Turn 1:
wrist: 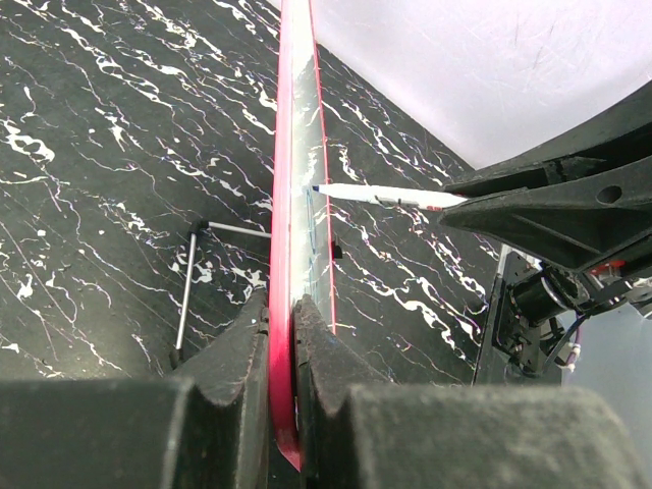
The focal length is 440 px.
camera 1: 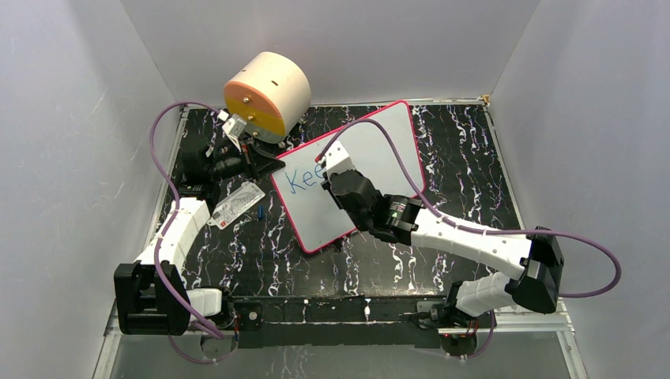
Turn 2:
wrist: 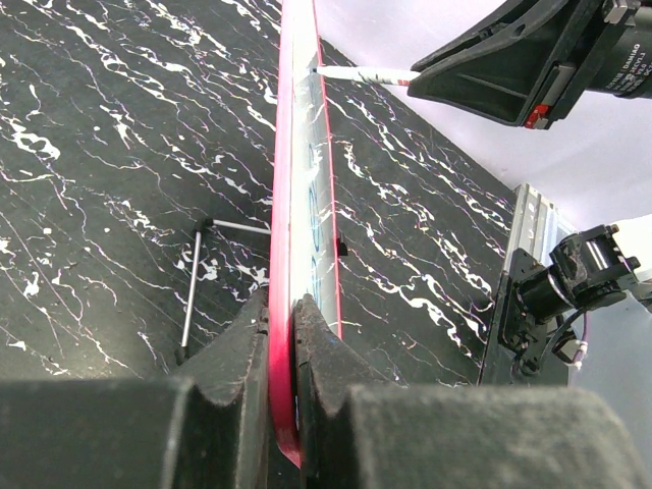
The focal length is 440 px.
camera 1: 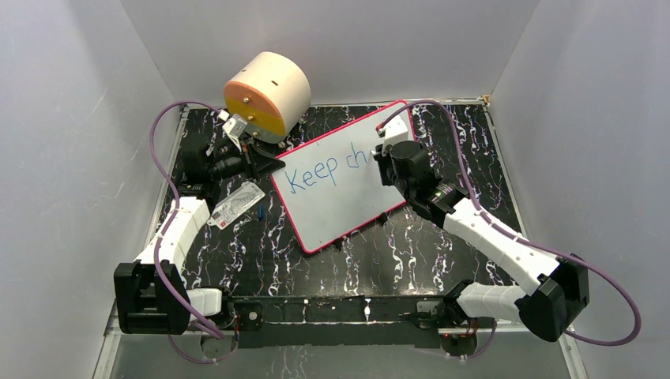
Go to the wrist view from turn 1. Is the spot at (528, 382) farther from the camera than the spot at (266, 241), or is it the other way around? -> spot at (528, 382)
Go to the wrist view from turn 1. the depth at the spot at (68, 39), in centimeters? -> 48.7
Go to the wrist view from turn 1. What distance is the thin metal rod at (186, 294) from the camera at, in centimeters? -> 39.6
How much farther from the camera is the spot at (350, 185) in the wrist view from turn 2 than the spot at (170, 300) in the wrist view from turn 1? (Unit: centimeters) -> 20.8
